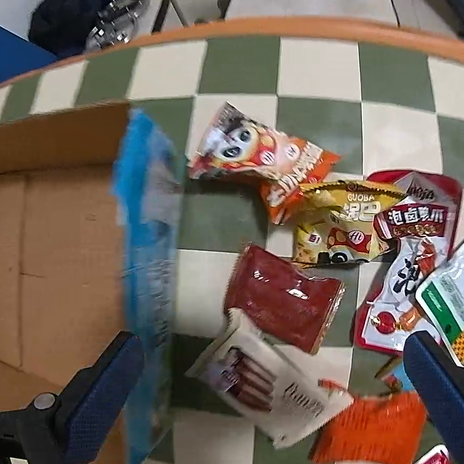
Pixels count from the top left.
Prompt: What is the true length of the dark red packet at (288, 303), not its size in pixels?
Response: 0.099 m

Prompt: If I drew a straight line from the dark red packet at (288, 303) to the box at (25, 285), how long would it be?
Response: 0.314 m

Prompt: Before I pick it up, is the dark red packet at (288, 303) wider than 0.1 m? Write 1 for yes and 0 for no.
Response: 0

